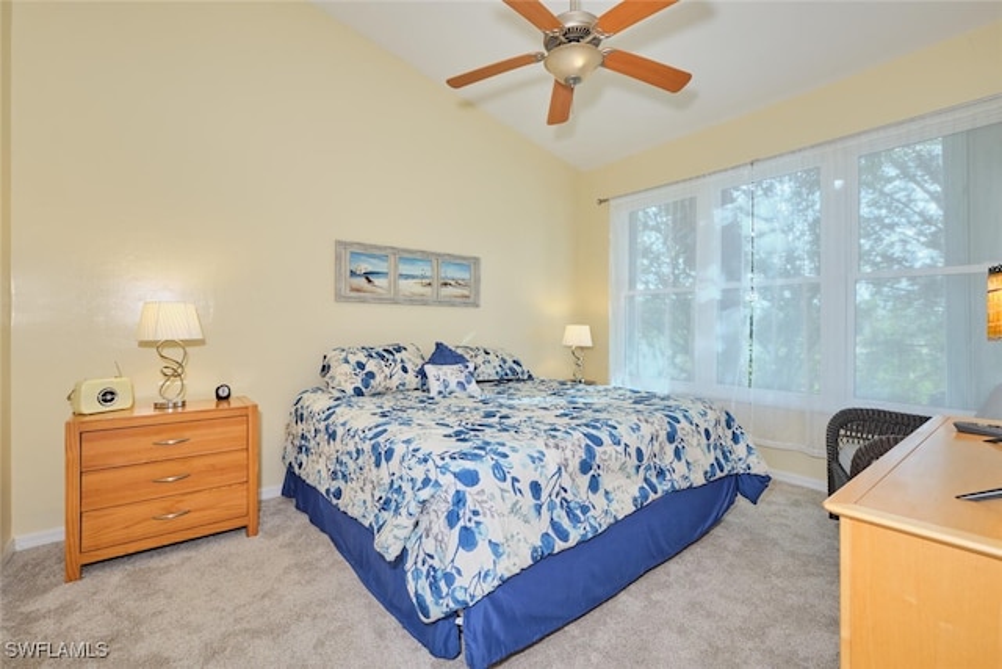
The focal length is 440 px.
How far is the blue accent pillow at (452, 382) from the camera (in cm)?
290.8
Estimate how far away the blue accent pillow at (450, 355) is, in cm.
319.9
